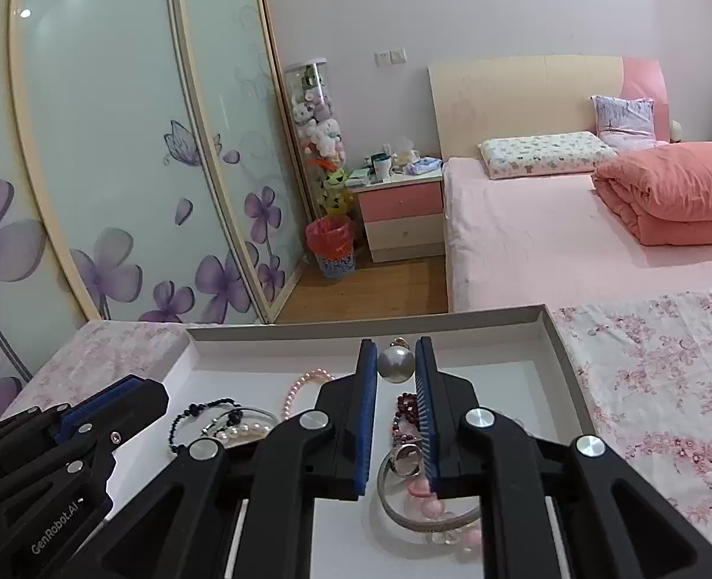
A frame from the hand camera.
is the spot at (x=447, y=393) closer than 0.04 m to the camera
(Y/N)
N
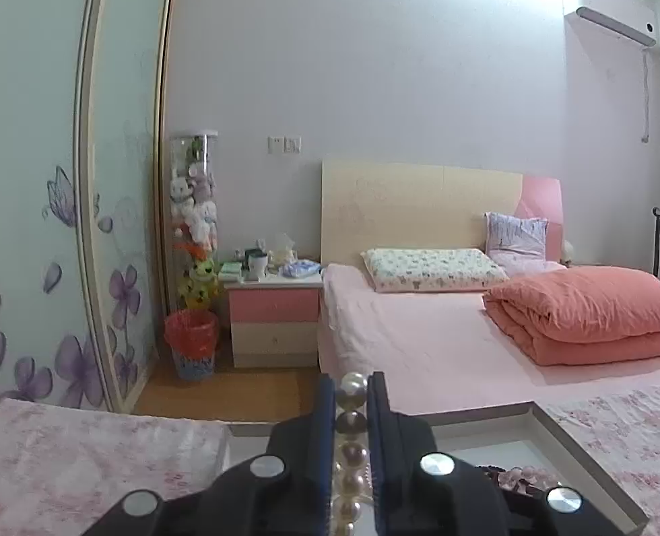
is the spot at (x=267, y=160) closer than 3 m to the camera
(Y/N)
Y
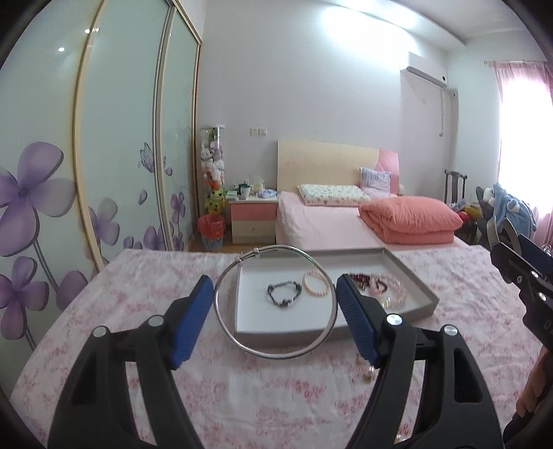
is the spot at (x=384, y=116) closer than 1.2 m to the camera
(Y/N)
N
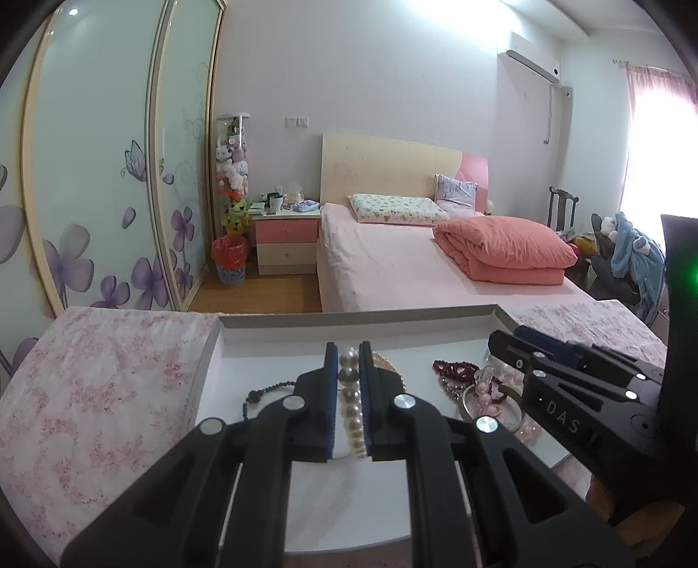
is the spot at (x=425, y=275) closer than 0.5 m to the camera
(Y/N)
N
